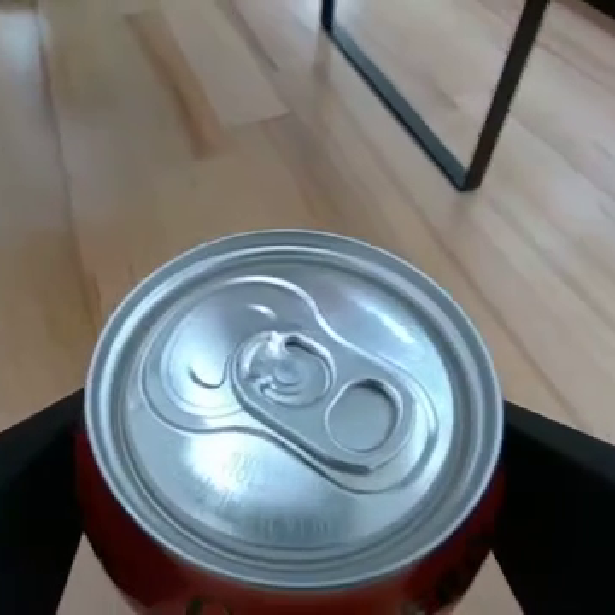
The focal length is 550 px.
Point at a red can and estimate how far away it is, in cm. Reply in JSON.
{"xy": [289, 446], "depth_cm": 7.4}
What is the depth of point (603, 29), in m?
0.38
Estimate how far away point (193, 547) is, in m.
0.07
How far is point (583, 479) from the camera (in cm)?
7.0
